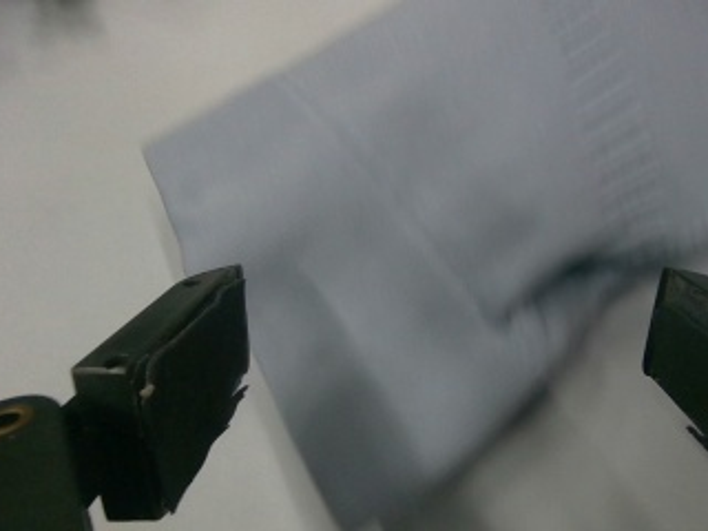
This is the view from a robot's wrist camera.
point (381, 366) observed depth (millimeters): 135
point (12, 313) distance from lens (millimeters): 188
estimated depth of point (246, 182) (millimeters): 172
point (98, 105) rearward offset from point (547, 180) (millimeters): 108
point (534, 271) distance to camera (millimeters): 138
